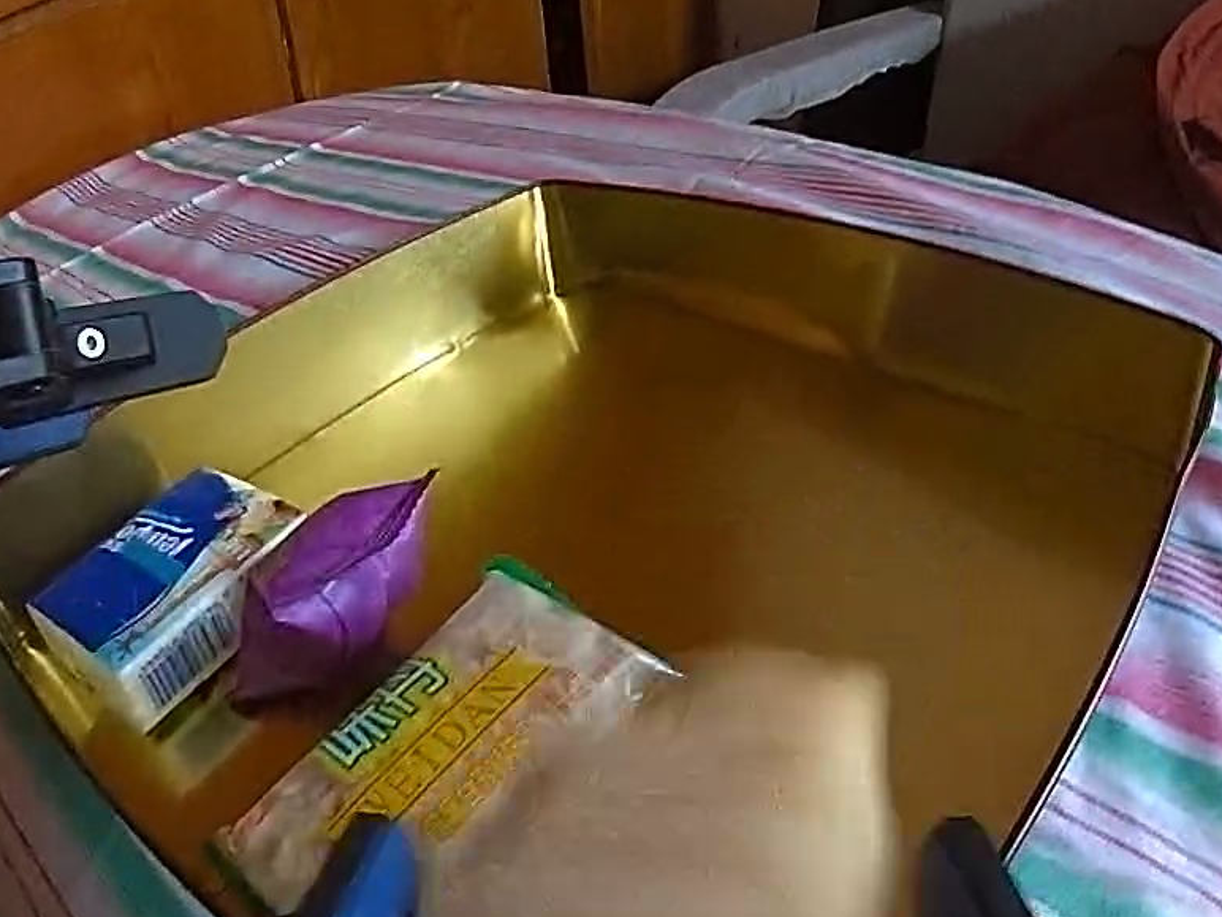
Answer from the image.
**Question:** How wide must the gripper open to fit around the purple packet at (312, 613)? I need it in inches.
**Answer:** 1.3

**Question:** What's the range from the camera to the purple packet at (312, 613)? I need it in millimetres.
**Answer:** 212

